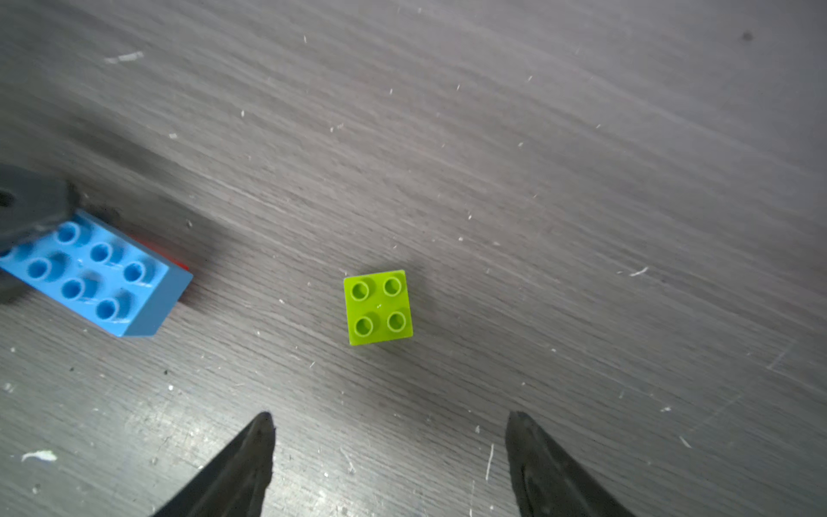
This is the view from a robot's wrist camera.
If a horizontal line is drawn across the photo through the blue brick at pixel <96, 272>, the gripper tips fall below it.
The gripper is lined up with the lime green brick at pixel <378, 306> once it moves 1.2 centimetres left and 0.8 centimetres up.
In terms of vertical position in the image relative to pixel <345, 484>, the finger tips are further up.
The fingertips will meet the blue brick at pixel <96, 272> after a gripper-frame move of 13.4 centimetres left, 2.7 centimetres up and 4.6 centimetres forward.
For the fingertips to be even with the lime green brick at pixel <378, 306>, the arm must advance 5.2 centimetres.
